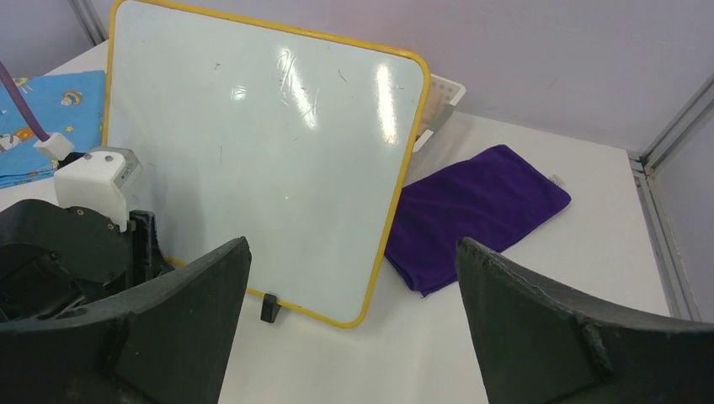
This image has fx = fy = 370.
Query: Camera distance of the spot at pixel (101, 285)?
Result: Its depth is about 25.2 centimetres.
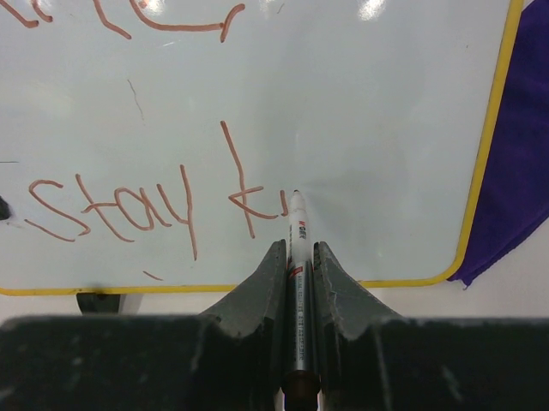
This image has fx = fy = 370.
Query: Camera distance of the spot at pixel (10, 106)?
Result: Its depth is about 21.3 centimetres.
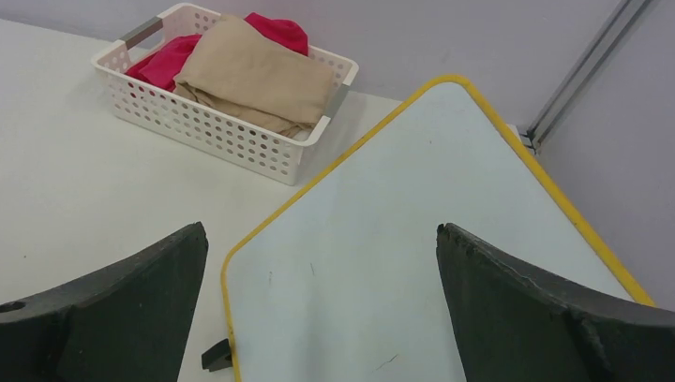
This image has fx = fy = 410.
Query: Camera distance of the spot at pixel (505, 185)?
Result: Its depth is about 23.6 centimetres.
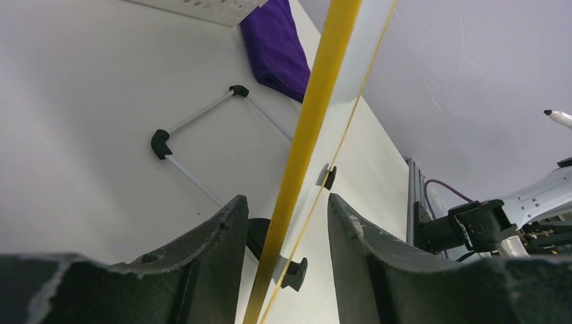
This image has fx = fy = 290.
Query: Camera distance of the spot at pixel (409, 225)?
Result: Its depth is about 58.0 centimetres.
